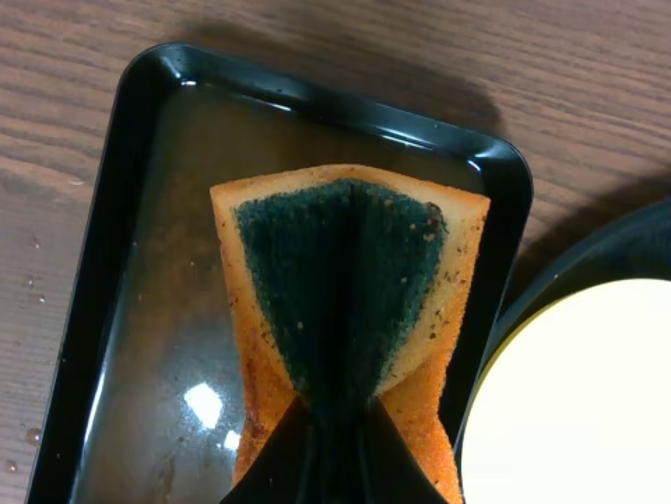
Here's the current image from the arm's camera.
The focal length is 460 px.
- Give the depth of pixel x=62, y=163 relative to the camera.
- 22.4cm, roughly.
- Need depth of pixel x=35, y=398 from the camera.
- Roughly 23.5cm.
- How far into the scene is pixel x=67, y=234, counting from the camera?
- Pixel x=67, y=234 sits about 22.8cm away.
